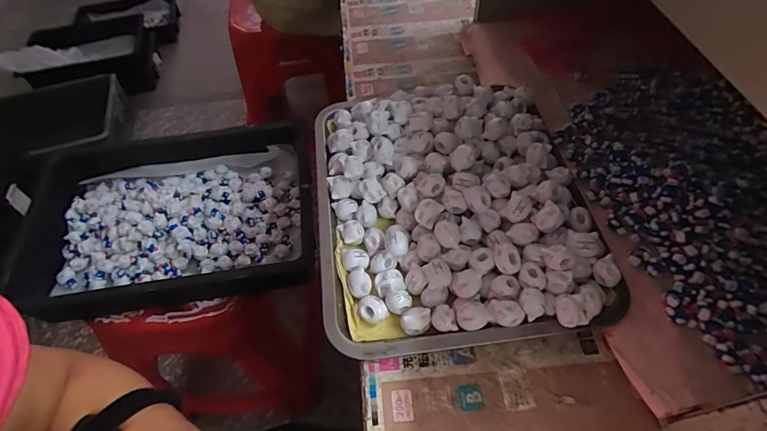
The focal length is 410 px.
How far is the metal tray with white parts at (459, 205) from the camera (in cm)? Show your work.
Edge pixels: (322, 290), (629, 290)
True size ~ 30.4 cm
Size in the image = 629 - 322 = 307 px
Distance = focal length * true size / size in the image = 410 * 30.4 / 307 = 40.6 cm
